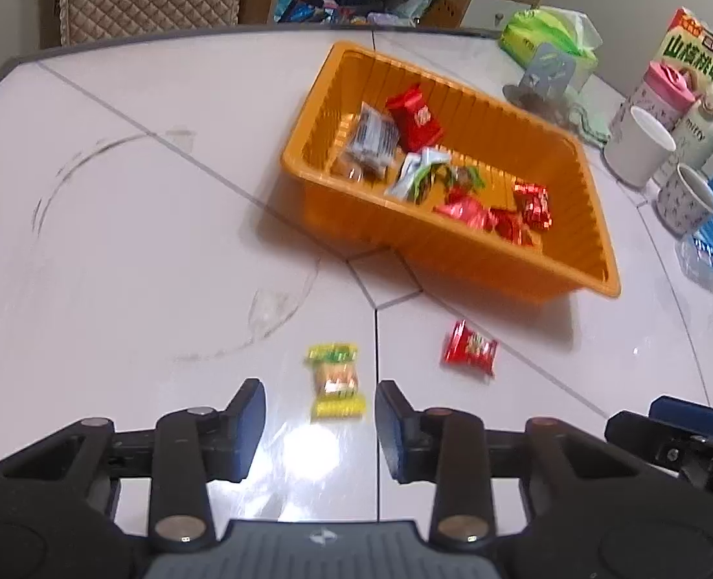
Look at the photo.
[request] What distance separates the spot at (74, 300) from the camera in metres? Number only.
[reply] 0.272
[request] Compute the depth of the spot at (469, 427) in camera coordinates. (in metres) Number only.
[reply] 0.097
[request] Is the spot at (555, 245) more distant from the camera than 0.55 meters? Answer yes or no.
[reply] no
